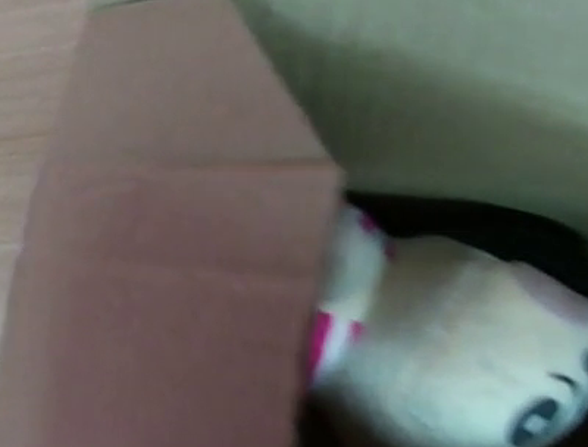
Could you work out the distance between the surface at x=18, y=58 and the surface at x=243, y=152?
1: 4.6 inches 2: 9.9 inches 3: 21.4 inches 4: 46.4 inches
2

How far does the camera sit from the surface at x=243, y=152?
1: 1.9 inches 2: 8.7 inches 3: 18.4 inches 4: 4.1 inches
4

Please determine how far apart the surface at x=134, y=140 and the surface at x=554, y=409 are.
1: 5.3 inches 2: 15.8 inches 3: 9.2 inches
1

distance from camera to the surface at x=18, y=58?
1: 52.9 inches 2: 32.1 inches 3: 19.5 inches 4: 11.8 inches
4

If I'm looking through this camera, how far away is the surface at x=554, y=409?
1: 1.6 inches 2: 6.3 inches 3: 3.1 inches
2

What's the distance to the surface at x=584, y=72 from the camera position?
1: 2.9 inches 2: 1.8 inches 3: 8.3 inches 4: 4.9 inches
4

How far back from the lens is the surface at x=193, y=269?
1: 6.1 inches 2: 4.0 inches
2

